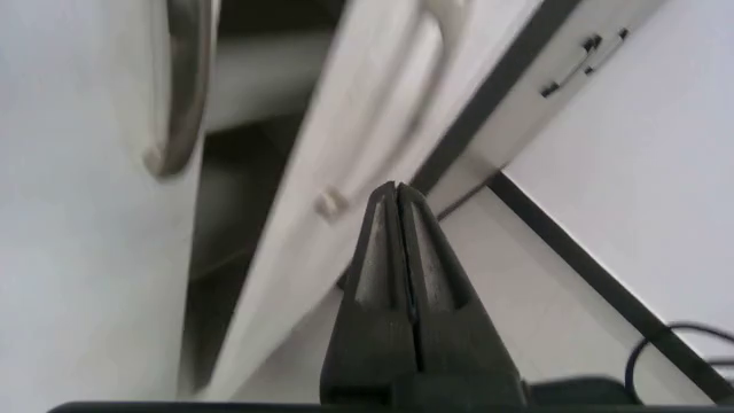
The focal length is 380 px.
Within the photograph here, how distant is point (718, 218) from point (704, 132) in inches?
8.23

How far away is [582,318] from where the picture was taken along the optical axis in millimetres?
1047

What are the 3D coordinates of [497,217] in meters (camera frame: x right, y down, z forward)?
(0.404, 0.028, 1.141)

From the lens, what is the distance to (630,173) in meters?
0.918

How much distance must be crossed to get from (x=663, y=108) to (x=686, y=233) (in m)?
0.317

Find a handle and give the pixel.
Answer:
(184,93)

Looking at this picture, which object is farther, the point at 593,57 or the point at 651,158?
the point at 651,158

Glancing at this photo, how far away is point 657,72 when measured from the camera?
2.646 feet

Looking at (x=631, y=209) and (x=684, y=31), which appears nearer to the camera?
(x=684, y=31)

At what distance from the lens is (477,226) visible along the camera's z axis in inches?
42.69

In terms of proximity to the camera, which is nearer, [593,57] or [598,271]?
[593,57]

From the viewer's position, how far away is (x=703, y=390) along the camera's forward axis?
1030 mm

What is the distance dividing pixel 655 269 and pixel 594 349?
267 millimetres

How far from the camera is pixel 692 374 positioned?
3.393ft

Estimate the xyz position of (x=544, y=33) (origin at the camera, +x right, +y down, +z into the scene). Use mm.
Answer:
(185, -180, 382)

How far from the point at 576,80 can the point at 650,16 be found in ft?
0.743

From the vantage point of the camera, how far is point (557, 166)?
101.7cm

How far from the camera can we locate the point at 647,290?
1009 millimetres
